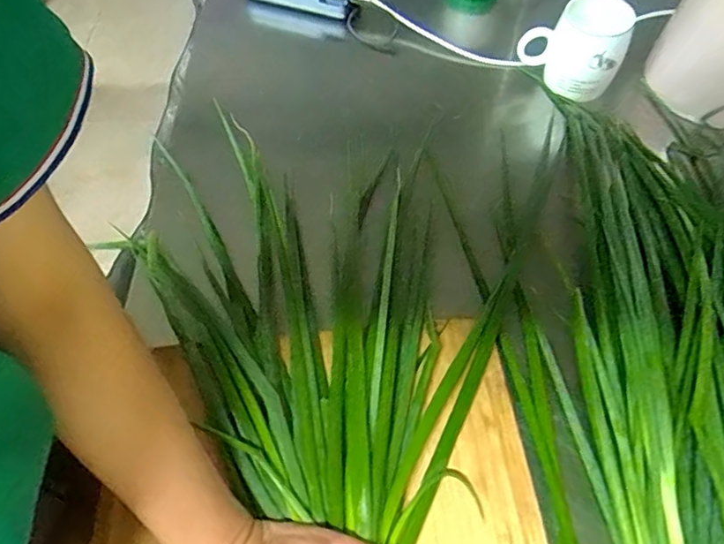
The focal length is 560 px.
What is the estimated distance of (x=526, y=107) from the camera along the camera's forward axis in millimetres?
735

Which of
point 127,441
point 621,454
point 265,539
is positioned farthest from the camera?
point 621,454

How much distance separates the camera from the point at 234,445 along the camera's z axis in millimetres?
435

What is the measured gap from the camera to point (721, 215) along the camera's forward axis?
55.8cm

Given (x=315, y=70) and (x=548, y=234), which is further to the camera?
(x=315, y=70)

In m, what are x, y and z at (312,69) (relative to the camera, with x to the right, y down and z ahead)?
(-0.118, -0.482, 1.328)

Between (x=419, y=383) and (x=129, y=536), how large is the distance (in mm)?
252

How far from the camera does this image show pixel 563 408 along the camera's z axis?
0.495 m

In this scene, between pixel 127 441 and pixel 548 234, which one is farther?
pixel 548 234

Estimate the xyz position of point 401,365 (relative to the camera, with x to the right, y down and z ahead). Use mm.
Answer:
(34, 79, 483)

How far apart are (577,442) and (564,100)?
0.420 m

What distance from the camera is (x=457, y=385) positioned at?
48.6 centimetres

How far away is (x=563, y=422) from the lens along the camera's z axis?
489 millimetres

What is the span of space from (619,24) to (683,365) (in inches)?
16.49

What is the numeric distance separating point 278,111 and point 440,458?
118.1 centimetres

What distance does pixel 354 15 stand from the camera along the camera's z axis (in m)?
0.785

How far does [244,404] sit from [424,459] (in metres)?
0.152

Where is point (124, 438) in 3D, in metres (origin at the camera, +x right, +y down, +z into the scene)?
(-0.142, 0.099, 0.333)

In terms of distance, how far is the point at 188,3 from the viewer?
8.130 feet

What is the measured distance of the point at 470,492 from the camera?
0.442m

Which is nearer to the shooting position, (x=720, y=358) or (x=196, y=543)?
(x=196, y=543)

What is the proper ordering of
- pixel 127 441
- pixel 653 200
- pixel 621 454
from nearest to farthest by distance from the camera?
pixel 127 441
pixel 621 454
pixel 653 200

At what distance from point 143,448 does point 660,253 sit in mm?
513
